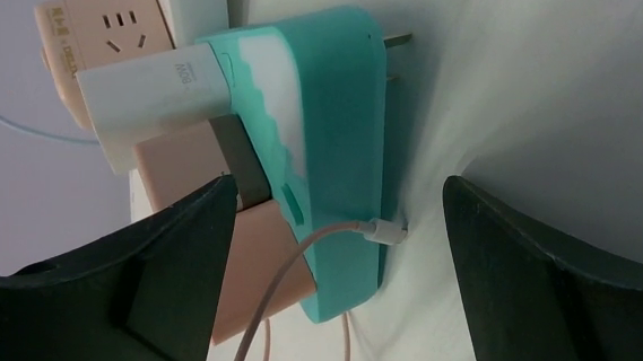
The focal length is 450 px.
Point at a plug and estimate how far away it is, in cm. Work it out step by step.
Location: (92, 31)
Edges: (50, 71), (168, 32)
Span in the image = sqrt((168 - 50)^2 + (71 - 32)^2) = 124 px
Physical span: about 5.8 cm
Depth = focal length * physical span / span in the image = 450 * 5.8 / 124 = 21.0 cm
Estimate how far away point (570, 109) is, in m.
0.117
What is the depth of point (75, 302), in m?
0.059
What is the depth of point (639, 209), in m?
0.109
